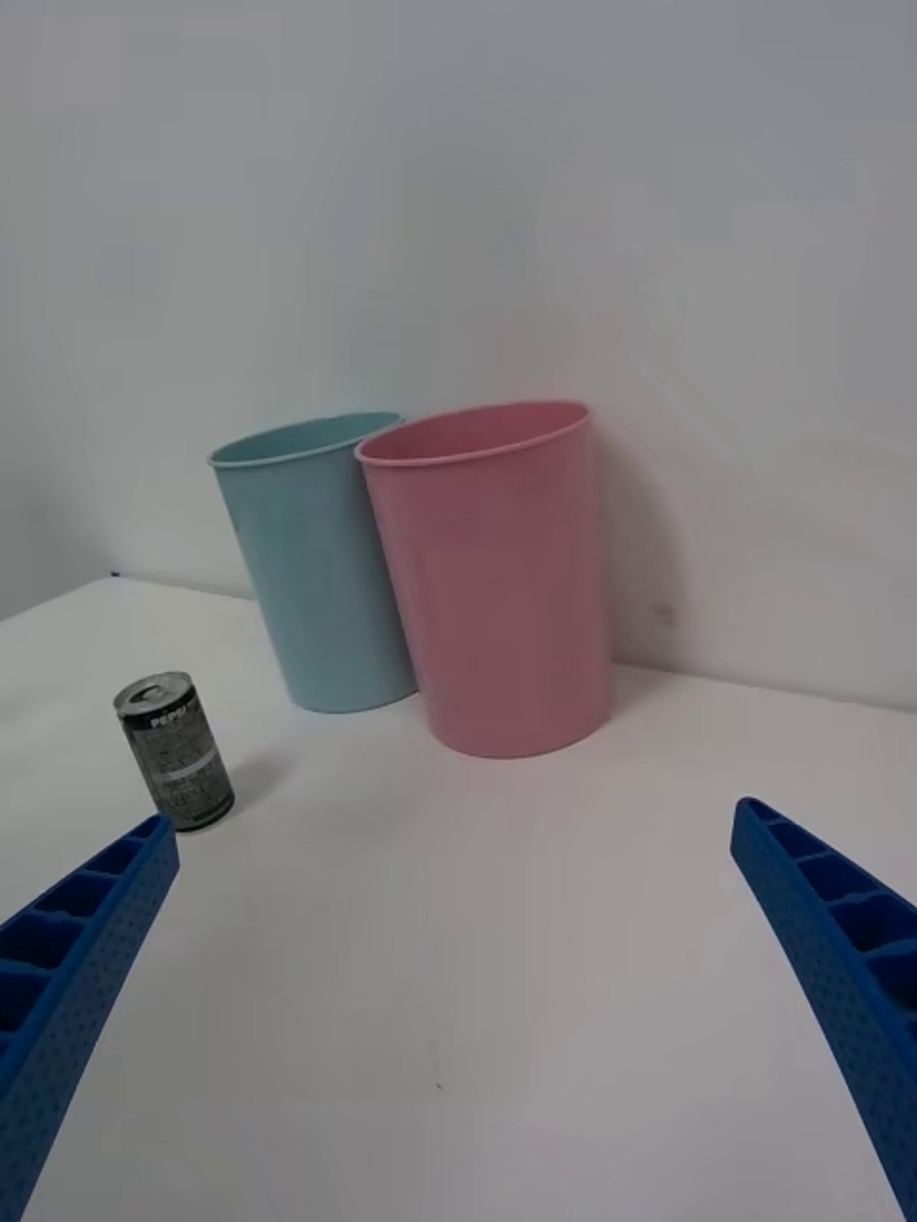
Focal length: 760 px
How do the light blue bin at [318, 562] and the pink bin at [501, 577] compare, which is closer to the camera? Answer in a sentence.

Comparing the light blue bin at [318, 562] and the pink bin at [501, 577], the smaller distance from the camera belongs to the pink bin.

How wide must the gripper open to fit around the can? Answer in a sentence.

Edge to edge, the can spans 5.2 centimetres.

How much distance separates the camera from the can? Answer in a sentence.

In this image, the depth of the can is roughly 49.8 centimetres.

